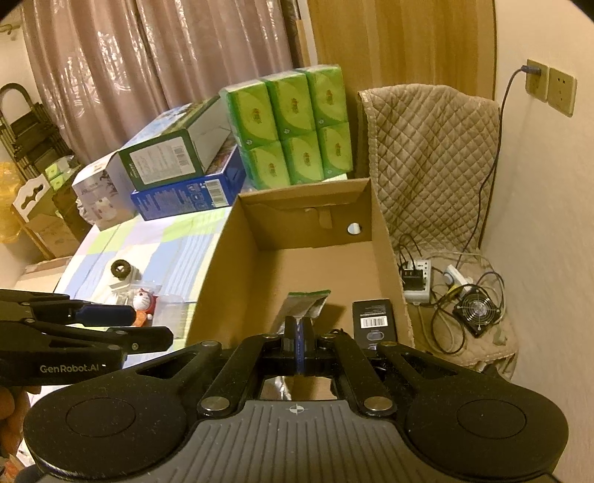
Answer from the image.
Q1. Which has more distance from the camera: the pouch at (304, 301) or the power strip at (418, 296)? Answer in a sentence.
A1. Of the power strip at (418, 296) and the pouch at (304, 301), the one sitting further away is the power strip.

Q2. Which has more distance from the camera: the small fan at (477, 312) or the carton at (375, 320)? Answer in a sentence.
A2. Of the carton at (375, 320) and the small fan at (477, 312), the one sitting further away is the small fan.

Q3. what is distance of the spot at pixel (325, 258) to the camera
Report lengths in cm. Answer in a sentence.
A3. The spot at pixel (325, 258) lies at roughly 47.2 cm from the camera.

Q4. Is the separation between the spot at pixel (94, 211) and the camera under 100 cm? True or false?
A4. True.

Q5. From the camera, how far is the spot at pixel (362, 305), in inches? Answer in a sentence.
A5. Relative to the camera, the spot at pixel (362, 305) sits at a depth of 11.9 in.

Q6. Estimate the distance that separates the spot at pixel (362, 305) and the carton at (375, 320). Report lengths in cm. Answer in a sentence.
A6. Measured point to point, the spot at pixel (362, 305) and the carton at (375, 320) are 2.4 cm apart.

